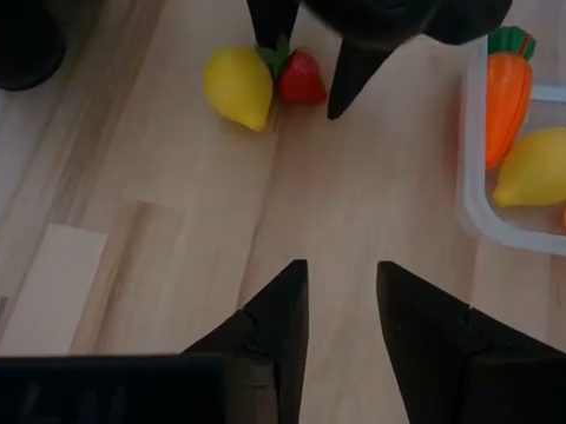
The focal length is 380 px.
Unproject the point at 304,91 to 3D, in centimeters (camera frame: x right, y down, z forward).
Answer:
(1.5, -8.1, 25.6)

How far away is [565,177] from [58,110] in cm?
33.7

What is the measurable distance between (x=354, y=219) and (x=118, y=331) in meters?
0.163

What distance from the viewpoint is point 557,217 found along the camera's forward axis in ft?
0.752

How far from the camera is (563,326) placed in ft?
0.727

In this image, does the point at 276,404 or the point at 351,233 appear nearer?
the point at 276,404

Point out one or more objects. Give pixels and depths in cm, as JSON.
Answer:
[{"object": "red strawberry", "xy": [301, 78], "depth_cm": 25.1}, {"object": "yellow lemon", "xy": [238, 85], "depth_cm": 23.9}]

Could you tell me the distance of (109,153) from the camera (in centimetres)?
27.4

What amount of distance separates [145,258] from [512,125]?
0.241m

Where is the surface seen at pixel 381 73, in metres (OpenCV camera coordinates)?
(0.073, -0.103, 0.280)

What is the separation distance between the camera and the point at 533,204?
221 mm

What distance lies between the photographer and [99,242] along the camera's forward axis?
0.841 feet

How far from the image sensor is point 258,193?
25.9cm

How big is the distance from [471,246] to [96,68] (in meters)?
0.298

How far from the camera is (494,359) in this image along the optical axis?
2.10 inches

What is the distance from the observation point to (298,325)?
8.2cm

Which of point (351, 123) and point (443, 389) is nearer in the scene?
point (443, 389)
